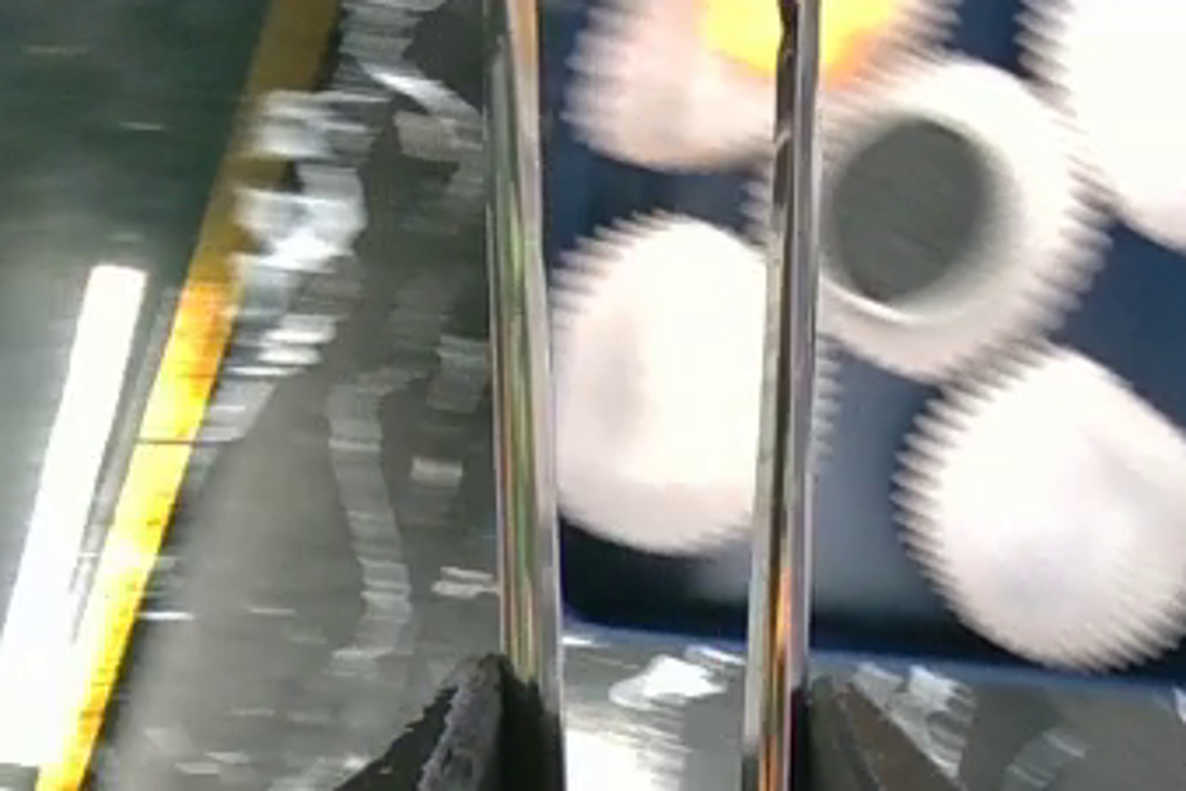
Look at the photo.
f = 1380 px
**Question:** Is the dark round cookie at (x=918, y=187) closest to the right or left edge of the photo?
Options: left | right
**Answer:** right

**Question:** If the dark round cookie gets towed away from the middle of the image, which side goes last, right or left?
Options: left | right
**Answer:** left

